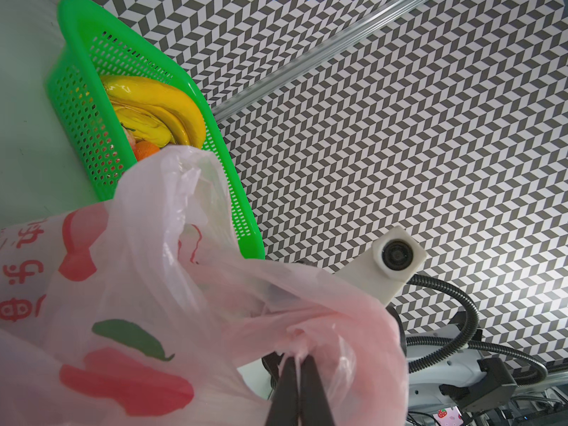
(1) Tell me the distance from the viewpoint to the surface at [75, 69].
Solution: 28.0 centimeters.
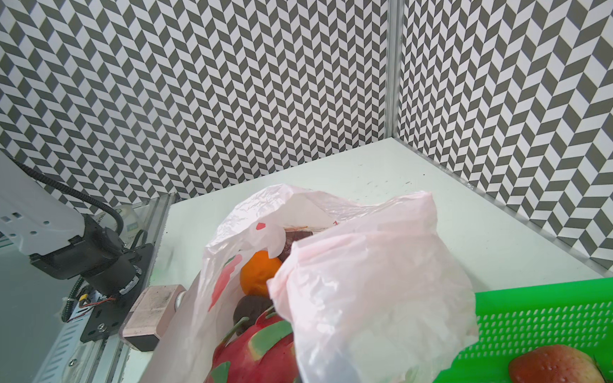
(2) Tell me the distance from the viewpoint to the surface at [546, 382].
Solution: 22.5 centimeters.
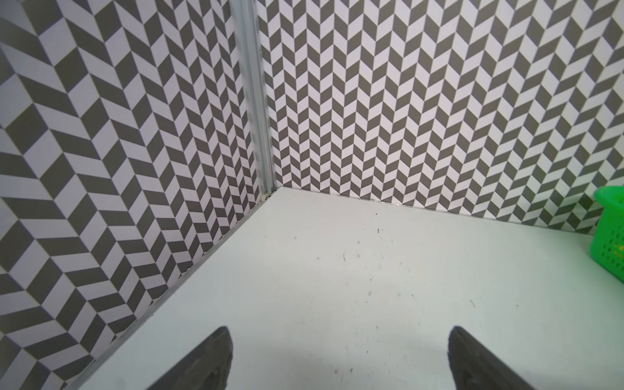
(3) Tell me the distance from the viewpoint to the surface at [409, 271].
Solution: 32.9 centimeters.
